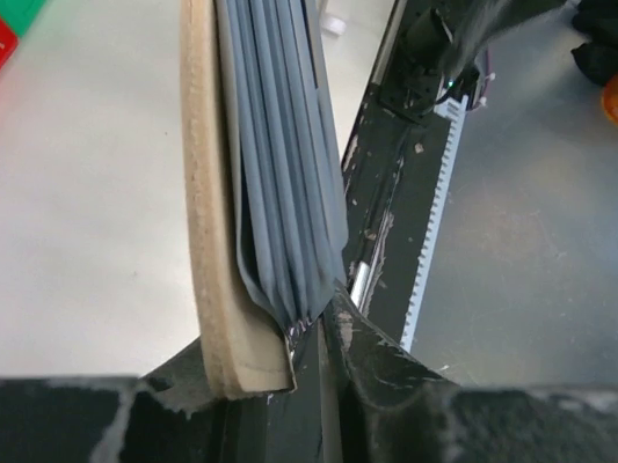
how far away is point <233, 223> from the camera in this shot
[mm] Answer in JSON.
Answer: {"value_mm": 62}
How far back from point <365, 124> is point <526, 146> along the optical axis in mm? Answer in JSON.
Answer: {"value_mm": 98}
Can you tell how far point <335, 57> is from the camera in mm? Answer in JSON.
Answer: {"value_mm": 565}
Going by depth from the camera, is point <612, 193> the nearer one relative to point <139, 86>? Answer in JSON.
Answer: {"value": false}
